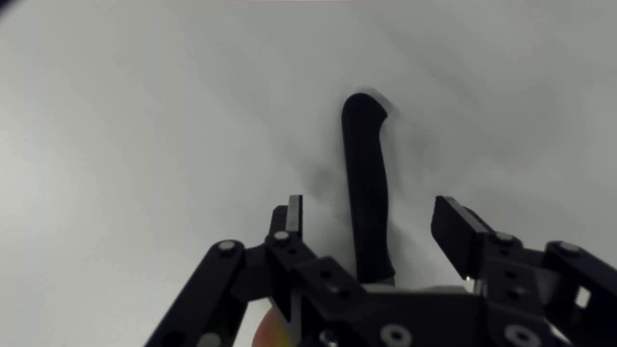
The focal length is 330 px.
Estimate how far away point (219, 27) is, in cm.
18.4
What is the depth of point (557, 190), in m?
0.180
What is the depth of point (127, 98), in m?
0.188
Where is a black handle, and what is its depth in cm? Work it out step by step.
Location: (365, 114)
Edges: (348, 188), (386, 186)
Apparent span = sqrt((386 - 348)^2 + (188 - 186)^2) = 38 px
Actual span ≈ 2.0 cm
Distance = focal length * actual span / apparent span = 330 * 2.0 / 38 = 17.4 cm
